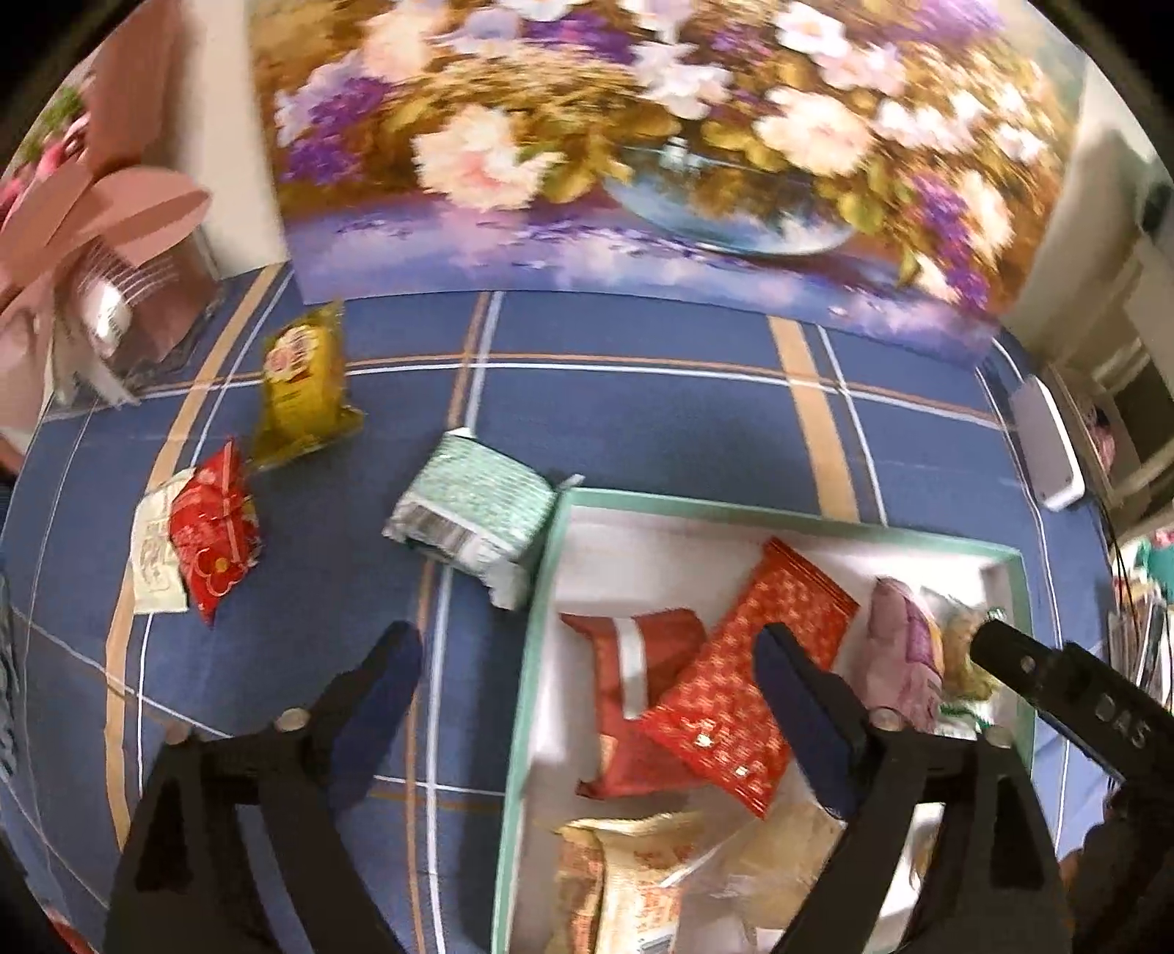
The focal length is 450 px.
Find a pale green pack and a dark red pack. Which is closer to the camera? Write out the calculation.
Pale green pack: pixel (478, 505), depth: about 18.6 cm
Dark red pack: pixel (630, 660), depth: about 16.2 cm
Comparison: 16.2 < 18.6
Closer to the camera: dark red pack
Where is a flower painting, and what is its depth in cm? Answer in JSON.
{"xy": [646, 147], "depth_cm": 20.0}
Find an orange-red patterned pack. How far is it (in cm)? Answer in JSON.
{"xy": [742, 690], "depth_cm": 15.2}
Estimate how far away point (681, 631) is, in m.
0.175
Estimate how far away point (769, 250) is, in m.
0.250
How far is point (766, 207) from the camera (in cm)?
22.4
